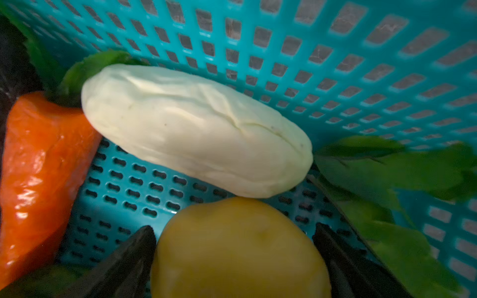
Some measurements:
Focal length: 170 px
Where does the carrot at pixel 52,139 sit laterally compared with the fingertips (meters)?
Left 0.095 m.
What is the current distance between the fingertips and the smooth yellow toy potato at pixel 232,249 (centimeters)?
2.4 cm.
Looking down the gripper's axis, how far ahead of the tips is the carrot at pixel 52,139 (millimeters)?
18 mm.
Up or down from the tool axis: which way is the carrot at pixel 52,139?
Up.
